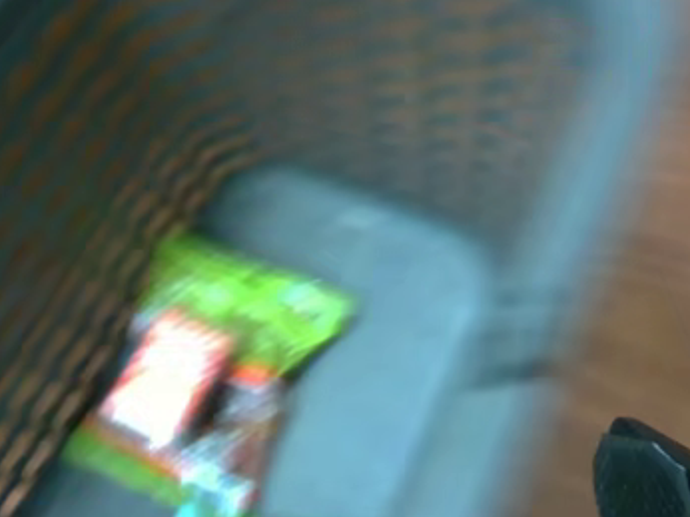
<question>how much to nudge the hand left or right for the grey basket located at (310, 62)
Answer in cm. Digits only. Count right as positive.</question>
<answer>1.7</answer>
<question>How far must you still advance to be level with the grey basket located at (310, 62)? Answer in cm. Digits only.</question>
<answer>30.0</answer>
